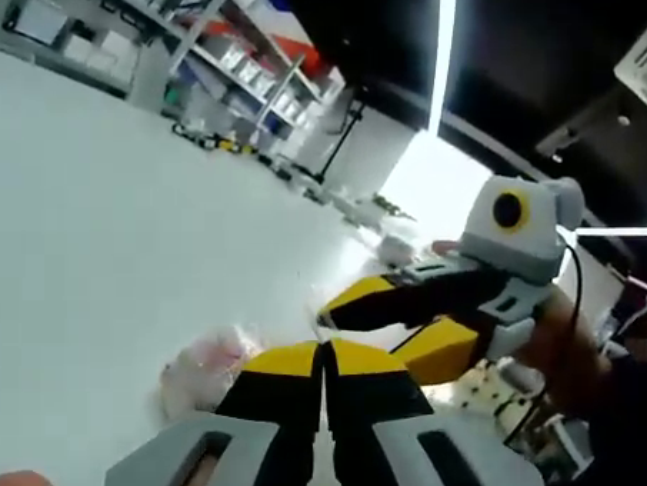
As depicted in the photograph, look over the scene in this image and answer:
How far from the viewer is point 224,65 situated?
7.554 ft

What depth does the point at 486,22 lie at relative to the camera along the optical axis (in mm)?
2008

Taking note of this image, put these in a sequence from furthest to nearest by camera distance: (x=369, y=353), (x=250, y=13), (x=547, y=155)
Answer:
(x=547, y=155) → (x=250, y=13) → (x=369, y=353)

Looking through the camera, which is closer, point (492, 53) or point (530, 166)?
point (492, 53)

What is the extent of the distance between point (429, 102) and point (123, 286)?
4.988 metres

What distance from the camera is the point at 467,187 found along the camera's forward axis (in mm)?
5000

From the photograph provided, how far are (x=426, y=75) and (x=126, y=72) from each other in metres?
3.689

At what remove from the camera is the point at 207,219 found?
46.1 centimetres

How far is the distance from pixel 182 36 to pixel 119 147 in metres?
1.938

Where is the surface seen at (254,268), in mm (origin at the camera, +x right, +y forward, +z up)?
(-95, 412, -36)

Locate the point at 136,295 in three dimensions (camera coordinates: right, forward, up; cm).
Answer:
(-15.0, 20.8, -4.6)

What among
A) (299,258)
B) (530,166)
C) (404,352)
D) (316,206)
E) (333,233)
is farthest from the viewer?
(530,166)

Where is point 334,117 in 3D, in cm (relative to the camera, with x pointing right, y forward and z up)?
(19.5, 481.6, 211.4)

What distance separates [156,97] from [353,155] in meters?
4.278

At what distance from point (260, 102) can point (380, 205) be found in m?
2.006

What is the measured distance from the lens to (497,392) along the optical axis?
2.381 metres

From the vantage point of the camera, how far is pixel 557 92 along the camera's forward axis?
224.6 centimetres

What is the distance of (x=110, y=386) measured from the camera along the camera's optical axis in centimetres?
12.5

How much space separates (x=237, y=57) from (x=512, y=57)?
2.833 m

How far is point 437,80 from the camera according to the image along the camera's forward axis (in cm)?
297.8

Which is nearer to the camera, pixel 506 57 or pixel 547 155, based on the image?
pixel 506 57

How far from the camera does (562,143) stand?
118.77 inches

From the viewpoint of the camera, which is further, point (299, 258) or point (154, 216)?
point (299, 258)
